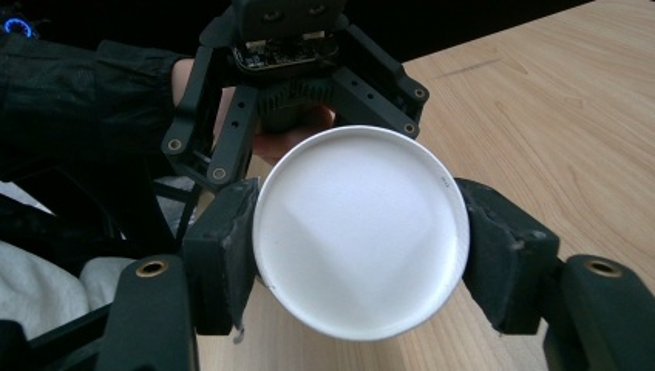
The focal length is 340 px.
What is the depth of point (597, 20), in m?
0.42
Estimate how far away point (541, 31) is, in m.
0.44
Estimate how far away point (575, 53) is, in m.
0.39
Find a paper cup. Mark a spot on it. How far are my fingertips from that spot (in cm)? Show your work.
Where the fingertips would meet: pixel (353, 204), depth ≈ 11.2 cm
Paper cup: pixel (360, 228), depth ≈ 8.2 cm
Ahead = object depth - fingertip depth = 8.2 - 11.2 = -3.0 cm
Right of the fingertips ≈ -0.1 cm
Down from the fingertips ≈ 0.4 cm
Straight-line distance = sqrt(ahead^2 + right^2 + down^2) = sqrt((-3.0)^2 + (-0.1)^2 + 0.4^2) = 3.0 cm
